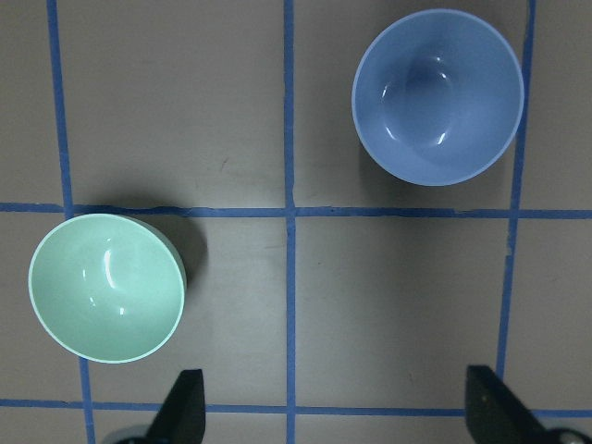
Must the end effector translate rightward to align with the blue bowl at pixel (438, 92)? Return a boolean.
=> True
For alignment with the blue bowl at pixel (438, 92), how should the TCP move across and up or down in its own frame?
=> Right: 0.125 metres, then up: 0.158 metres
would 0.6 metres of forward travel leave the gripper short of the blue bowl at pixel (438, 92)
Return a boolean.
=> False
